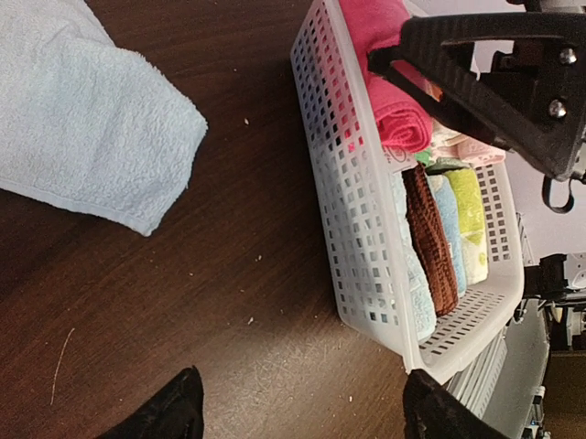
What's the left-right, up-down, front-back correction to get the jaws on the blue towel located at column 440, row 187? Round it.
Answer:
14 centimetres to the right, then 1 centimetre up, then 22 centimetres forward.
